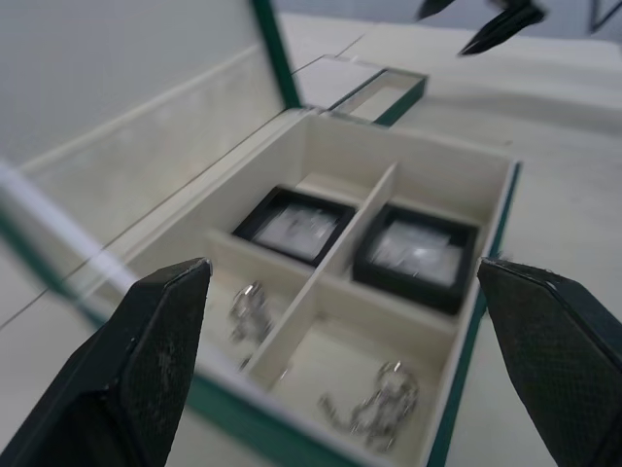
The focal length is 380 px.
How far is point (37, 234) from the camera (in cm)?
17.6
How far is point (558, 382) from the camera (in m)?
0.07
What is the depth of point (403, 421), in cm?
18.3
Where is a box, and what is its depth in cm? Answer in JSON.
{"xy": [146, 194], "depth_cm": 22.4}
